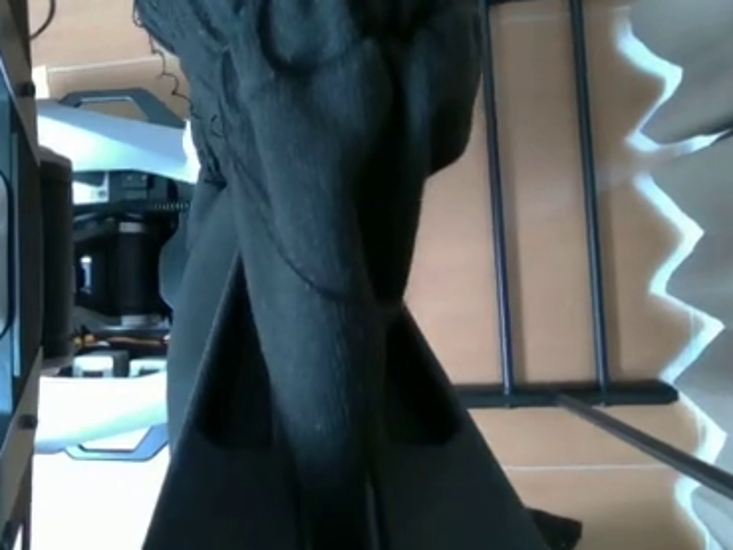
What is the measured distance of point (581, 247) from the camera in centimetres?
126.5

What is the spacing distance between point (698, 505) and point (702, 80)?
722 mm

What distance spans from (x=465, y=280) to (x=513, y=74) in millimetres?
399

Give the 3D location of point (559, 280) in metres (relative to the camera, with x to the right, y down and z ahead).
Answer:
(0.345, 0.011, 1.263)

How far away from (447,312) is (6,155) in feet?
3.114

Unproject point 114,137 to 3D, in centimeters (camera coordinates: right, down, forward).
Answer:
(-43.7, -23.8, 105.6)

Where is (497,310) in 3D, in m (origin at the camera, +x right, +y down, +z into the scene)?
(0.235, 0.067, 1.260)

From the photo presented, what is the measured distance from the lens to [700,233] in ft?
4.176

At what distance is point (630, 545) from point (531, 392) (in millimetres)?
330

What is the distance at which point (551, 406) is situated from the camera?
122.9cm

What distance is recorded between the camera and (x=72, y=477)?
4.114 feet

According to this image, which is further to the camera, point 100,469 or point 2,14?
point 100,469

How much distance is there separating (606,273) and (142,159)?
34.04 inches

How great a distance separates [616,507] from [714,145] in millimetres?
655

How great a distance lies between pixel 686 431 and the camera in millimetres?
1258

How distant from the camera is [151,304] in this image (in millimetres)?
1080

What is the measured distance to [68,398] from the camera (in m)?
1.000

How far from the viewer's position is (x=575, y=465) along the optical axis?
1.257 meters

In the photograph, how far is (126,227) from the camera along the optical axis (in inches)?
42.65

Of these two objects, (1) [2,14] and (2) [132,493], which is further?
(2) [132,493]
